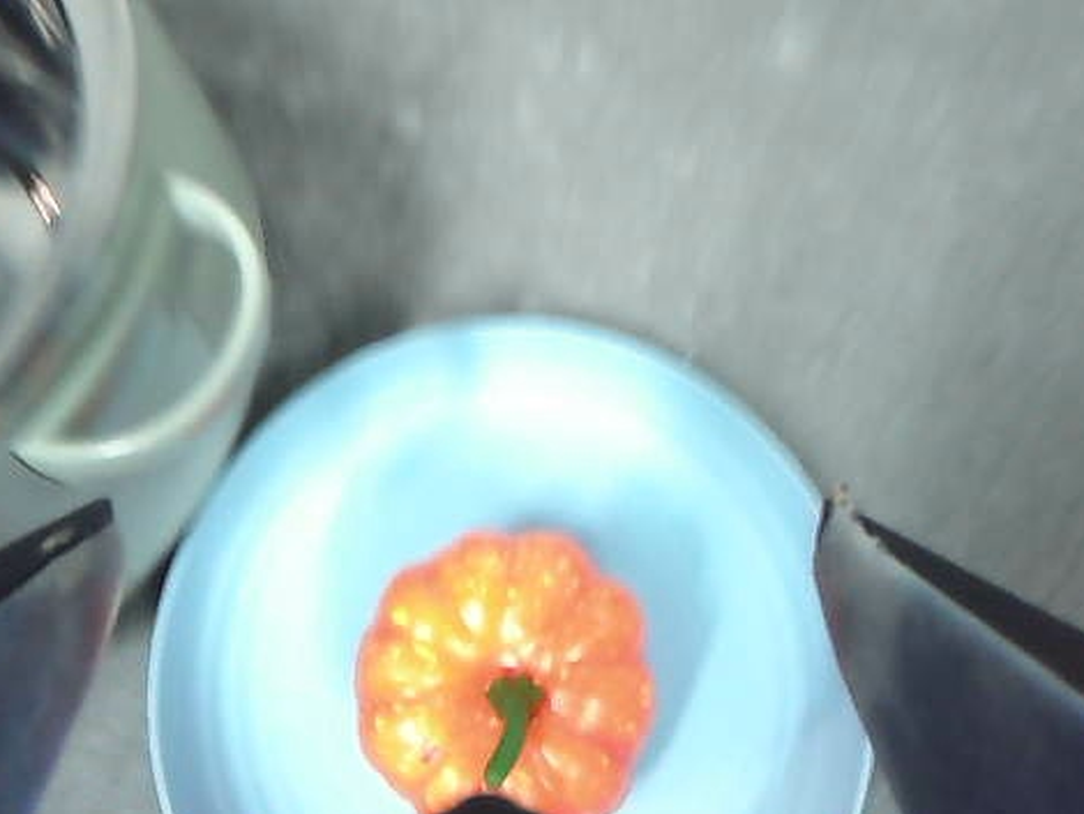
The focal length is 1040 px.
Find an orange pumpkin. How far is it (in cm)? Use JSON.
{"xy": [501, 674], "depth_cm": 25.7}
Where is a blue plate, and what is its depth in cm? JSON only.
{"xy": [510, 423], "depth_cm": 33.8}
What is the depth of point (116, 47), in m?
0.24
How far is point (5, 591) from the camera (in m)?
0.10
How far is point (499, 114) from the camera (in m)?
0.39
